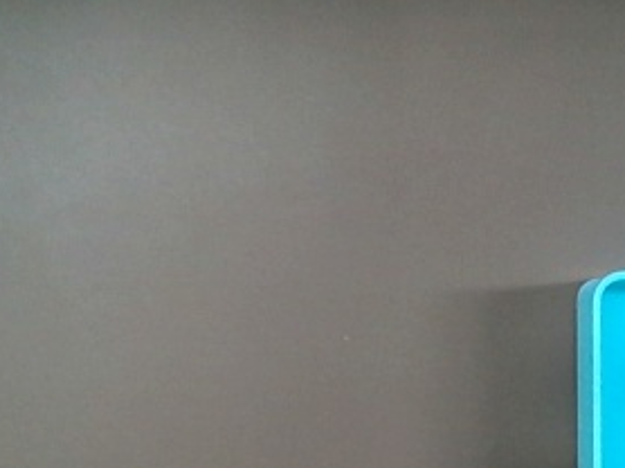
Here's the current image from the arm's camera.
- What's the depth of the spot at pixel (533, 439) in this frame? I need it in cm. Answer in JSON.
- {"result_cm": 51.4}
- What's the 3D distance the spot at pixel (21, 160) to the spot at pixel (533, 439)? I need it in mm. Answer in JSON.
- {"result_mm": 356}
